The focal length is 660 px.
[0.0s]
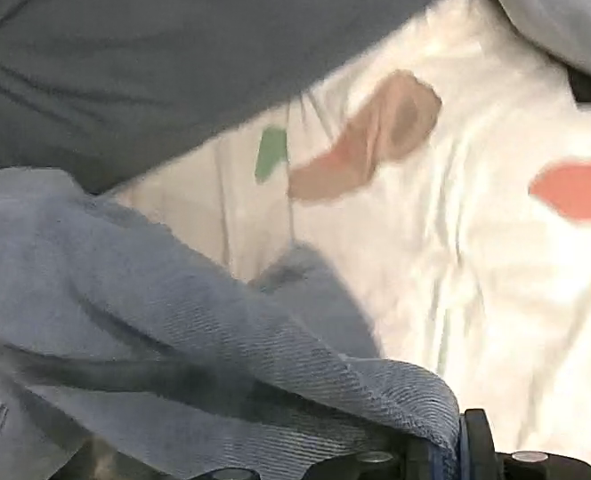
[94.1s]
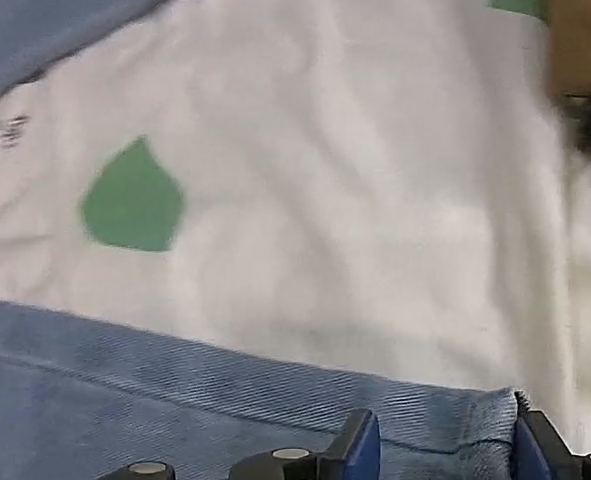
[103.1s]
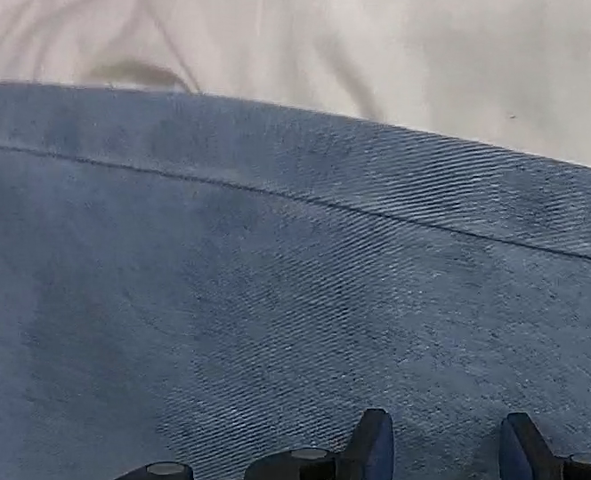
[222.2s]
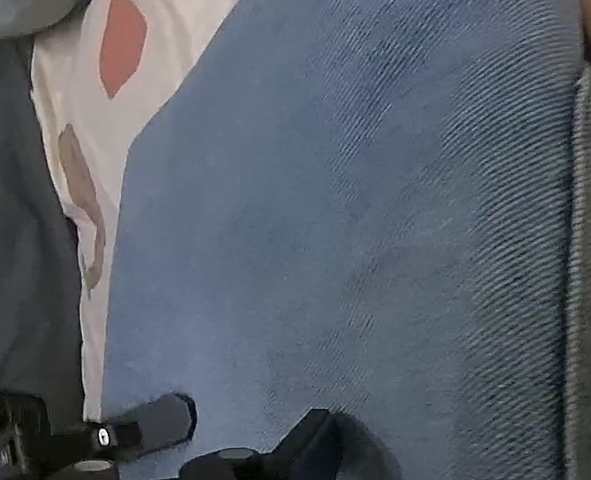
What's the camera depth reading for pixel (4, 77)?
About 62.1 cm.
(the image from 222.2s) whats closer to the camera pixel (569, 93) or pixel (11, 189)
Pixel (569, 93).
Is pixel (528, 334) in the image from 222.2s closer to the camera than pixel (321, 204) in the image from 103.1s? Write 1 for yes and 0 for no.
1
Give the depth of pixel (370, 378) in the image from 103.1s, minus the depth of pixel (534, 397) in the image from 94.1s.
-2.6 cm.
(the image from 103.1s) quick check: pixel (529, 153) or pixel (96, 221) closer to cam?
Pixel (529, 153).
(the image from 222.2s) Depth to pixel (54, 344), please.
About 70.2 cm.
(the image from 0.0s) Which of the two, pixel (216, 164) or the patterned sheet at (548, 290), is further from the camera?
Pixel (216, 164).
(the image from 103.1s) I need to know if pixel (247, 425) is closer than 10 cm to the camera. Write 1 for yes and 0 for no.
0
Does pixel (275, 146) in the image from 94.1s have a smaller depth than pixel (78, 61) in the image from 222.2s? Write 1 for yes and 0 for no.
1
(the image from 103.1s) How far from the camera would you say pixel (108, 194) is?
About 20.9 cm.
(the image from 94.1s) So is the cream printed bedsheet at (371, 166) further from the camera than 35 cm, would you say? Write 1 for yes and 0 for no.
0
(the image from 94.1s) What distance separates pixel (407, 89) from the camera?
About 26.1 cm.
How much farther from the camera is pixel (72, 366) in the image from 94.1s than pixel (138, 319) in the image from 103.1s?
6.0 cm.
